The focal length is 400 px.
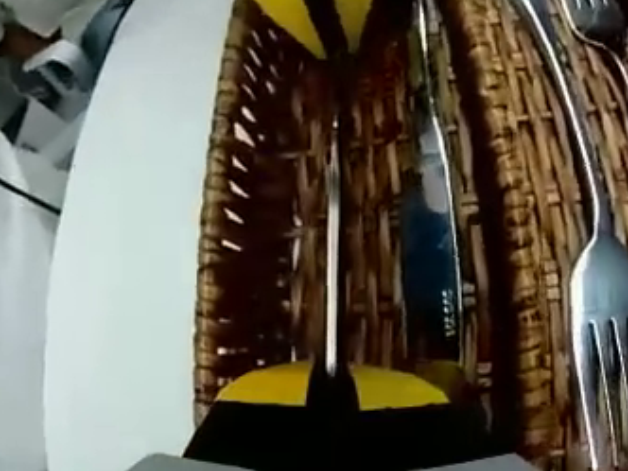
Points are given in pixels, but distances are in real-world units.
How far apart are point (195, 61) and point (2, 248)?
7.56 inches

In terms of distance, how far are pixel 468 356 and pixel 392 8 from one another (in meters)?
0.15

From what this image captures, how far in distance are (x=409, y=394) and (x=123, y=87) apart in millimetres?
245

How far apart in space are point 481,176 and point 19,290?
27.2cm

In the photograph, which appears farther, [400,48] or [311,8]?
[400,48]

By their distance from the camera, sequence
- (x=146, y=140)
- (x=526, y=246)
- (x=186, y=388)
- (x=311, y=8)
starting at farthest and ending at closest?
(x=146, y=140), (x=186, y=388), (x=311, y=8), (x=526, y=246)

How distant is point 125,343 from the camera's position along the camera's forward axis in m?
0.17

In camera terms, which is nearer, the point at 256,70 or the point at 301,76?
the point at 256,70

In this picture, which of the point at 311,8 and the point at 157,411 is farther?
the point at 157,411

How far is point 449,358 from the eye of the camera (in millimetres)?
122

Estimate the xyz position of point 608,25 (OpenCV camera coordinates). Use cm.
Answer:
(12.9, -8.8, 12.3)

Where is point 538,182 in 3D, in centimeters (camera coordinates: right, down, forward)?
(8.0, -1.7, 12.7)

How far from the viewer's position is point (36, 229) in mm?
221

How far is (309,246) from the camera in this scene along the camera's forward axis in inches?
5.94

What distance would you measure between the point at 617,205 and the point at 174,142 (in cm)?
20.6

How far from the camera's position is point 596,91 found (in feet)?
0.41

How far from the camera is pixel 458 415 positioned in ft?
0.26

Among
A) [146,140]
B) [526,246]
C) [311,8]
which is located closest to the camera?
[526,246]

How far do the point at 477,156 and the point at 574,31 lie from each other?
8.0 centimetres

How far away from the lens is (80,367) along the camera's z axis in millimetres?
178

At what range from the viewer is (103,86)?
0.795 ft

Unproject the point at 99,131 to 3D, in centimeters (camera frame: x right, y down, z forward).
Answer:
(-13.9, -6.4, 22.7)

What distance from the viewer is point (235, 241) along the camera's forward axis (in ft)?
0.40
